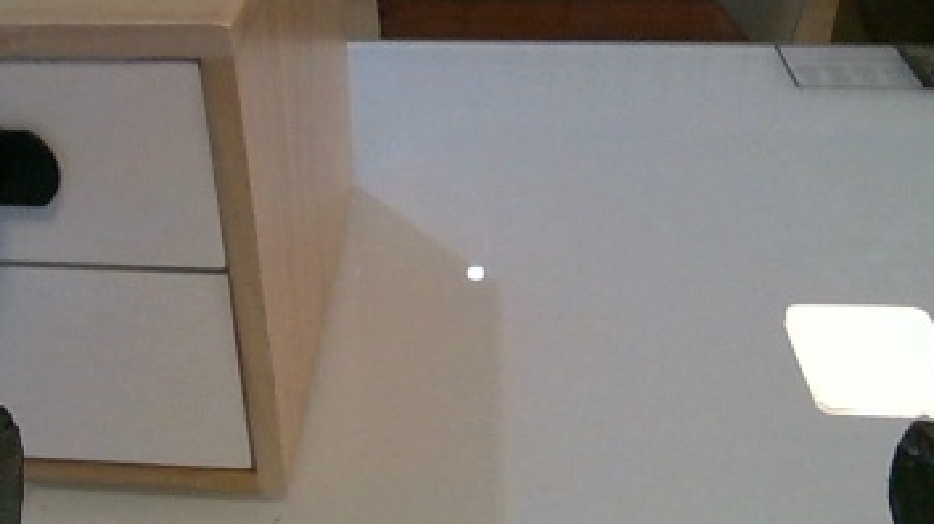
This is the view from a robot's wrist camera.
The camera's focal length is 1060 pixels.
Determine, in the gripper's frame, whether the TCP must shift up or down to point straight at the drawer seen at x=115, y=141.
Down.
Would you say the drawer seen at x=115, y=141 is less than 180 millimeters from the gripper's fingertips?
No.
